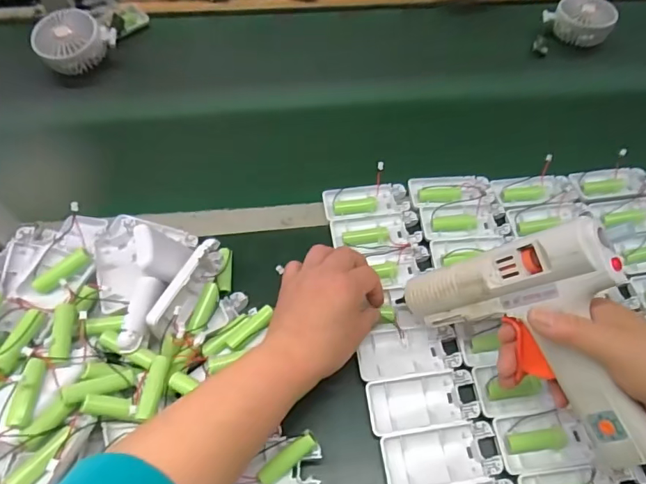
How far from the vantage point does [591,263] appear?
293mm

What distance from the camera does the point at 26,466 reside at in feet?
1.117

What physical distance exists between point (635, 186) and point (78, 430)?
61.7 centimetres

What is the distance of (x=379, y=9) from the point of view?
825 millimetres

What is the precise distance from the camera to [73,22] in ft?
2.155

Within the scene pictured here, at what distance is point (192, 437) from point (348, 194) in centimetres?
31.9

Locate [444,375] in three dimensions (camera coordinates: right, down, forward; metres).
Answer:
(0.110, 0.121, 0.419)

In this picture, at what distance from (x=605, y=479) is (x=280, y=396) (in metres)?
0.281

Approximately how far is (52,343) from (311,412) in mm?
213

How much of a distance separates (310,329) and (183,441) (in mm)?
112

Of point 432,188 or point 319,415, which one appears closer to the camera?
point 319,415

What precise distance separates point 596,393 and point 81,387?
366 millimetres

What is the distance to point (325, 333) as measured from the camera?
0.359m

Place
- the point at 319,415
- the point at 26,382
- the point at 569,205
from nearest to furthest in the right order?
1. the point at 26,382
2. the point at 319,415
3. the point at 569,205

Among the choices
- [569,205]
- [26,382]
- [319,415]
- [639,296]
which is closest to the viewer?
[26,382]

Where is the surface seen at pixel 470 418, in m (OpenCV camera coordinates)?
(0.127, 0.152, 0.396)

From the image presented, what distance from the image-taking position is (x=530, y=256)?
333mm

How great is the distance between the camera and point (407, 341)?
440 millimetres

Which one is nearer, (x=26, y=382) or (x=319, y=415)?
(x=26, y=382)

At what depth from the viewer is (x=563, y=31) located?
72.1 cm

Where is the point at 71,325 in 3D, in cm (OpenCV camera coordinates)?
(-20.0, 6.7, 38.7)

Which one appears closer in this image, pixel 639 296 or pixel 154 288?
pixel 154 288

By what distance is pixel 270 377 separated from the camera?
1.089 feet
